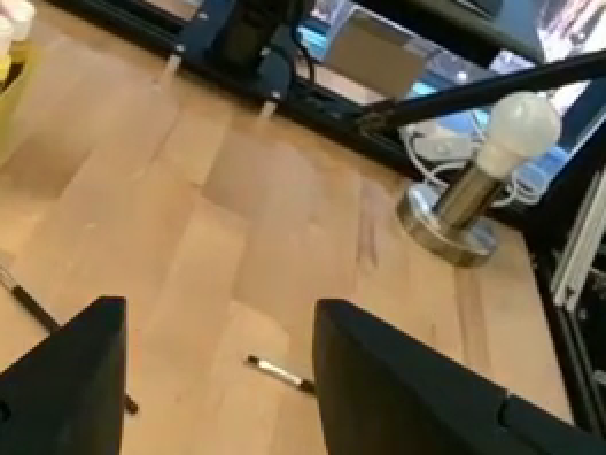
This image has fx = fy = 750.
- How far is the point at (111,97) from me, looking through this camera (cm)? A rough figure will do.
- 65cm
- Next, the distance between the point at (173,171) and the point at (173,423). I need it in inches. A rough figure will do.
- 10in
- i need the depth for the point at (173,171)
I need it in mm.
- 604mm
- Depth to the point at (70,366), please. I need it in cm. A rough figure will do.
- 8cm
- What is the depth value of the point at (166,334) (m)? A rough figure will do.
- 0.46m
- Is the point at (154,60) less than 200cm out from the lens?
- yep
